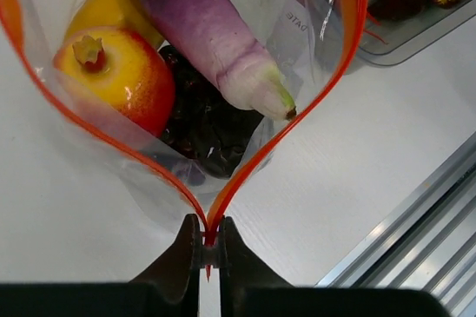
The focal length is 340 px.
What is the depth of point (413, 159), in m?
0.39
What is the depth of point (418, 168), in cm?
38.4
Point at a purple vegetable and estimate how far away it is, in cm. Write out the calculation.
Position in the image: (208, 31)
Edge pixels: (186, 57), (240, 16)
Size in pixels = sqrt((240 - 186)^2 + (57 - 16)^2) = 68 px
Physical size ≈ 3.5 cm
Distance from the camera = focal length * physical size / size in pixels = 340 * 3.5 / 68 = 17.5 cm
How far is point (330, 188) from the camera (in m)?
0.36
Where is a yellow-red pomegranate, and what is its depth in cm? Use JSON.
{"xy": [114, 69], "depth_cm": 18.0}
